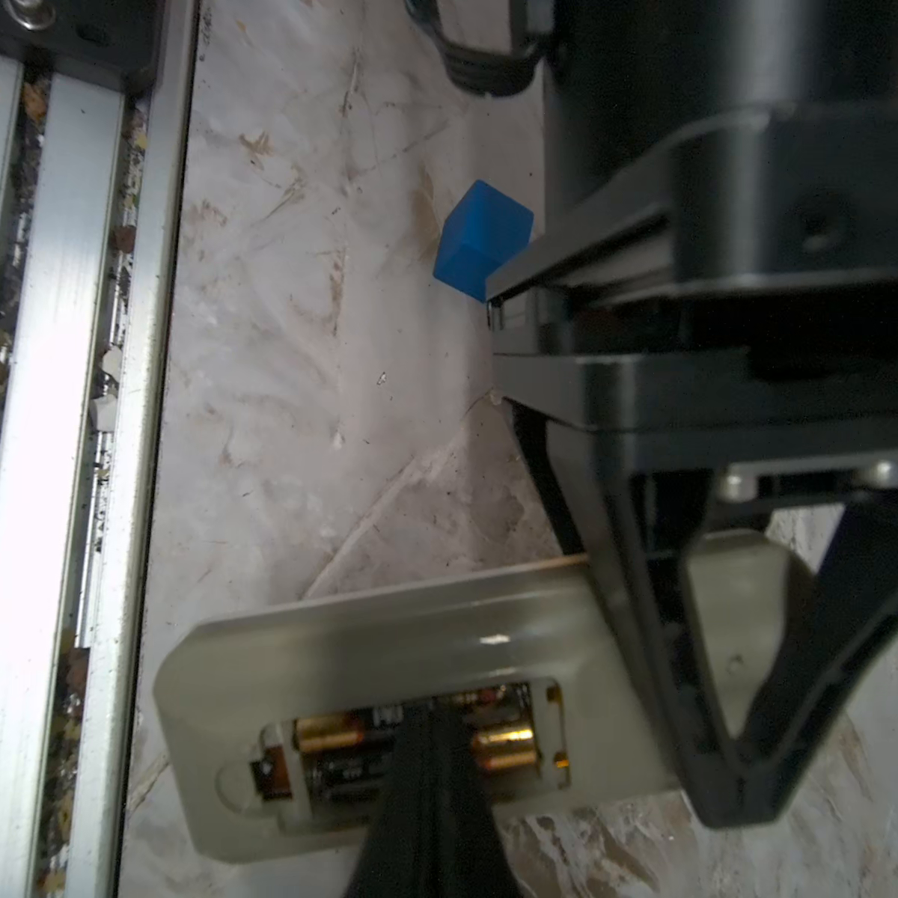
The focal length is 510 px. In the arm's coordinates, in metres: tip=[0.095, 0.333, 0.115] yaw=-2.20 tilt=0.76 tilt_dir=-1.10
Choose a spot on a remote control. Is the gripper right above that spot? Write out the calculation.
Remote control: at (385, 629)
Spot straight below the gripper: (314, 641)
Offset right in the image ~ -0.008 m (measured parallel to the ground, though from here the point appears right of the landing spot)
Offset up in the image ~ 0.018 m
Image right, in the arm's axes = (cos(yaw), sin(yaw)) = (cos(-2.20), sin(-2.20)) = (-0.589, -0.808)
Image up, in the arm's axes = (-sin(yaw), cos(yaw)) = (0.808, -0.589)
Move = offset right * image right + offset up * image up = -0.008 * (-0.589, -0.808) + 0.018 * (0.808, -0.589) = (0.019, -0.004) m
Target = tip + move = (0.095, 0.333) + (0.019, -0.004) = (0.114, 0.329) m
Length of the move = sqrt(0.019**2 + (-0.004)**2) = 0.019 m
Lined up (within 0.02 m)? 0.019 < 0.02, so yes
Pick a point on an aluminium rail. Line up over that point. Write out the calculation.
Aluminium rail: at (67, 390)
Spot straight below the gripper: (314, 641)
Offset right in the image ~ -0.085 m
Offset up in the image ~ 0.079 m
Image right, in the arm's axes = (cos(yaw), sin(yaw)) = (cos(-2.20), sin(-2.20)) = (-0.589, -0.808)
Image up, in the arm's axes = (-sin(yaw), cos(yaw)) = (0.808, -0.589)
Move = offset right * image right + offset up * image up = -0.085 * (-0.589, -0.808) + 0.079 * (0.808, -0.589) = (0.114, 0.022) m
Target = tip + move = (0.095, 0.333) + (0.114, 0.022) = (0.209, 0.355) m
Length of the move = sqrt(0.114**2 + 0.022**2) = 0.116 m
Lined up before moving (within 0.02 m)? 0.116 >= 0.02, so no
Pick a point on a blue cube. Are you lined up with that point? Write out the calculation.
Blue cube: at (483, 242)
Spot straight below the gripper: (314, 641)
Offset right in the image ~ 0.054 m
Offset up in the image ~ 0.146 m
Image right, in the arm's axes = (cos(yaw), sin(yaw)) = (cos(-2.20), sin(-2.20)) = (-0.589, -0.808)
Image up, in the arm's axes = (-sin(yaw), cos(yaw)) = (0.808, -0.589)
Move = offset right * image right + offset up * image up = 0.054 * (-0.589, -0.808) + 0.146 * (0.808, -0.589) = (0.086, -0.130) m
Target = tip + move = (0.095, 0.333) + (0.086, -0.130) = (0.181, 0.203) m
Length of the move = sqrt(0.086**2 + (-0.130)**2) = 0.156 m
Lined up (within 0.02 m)? 0.156 >= 0.02, so no
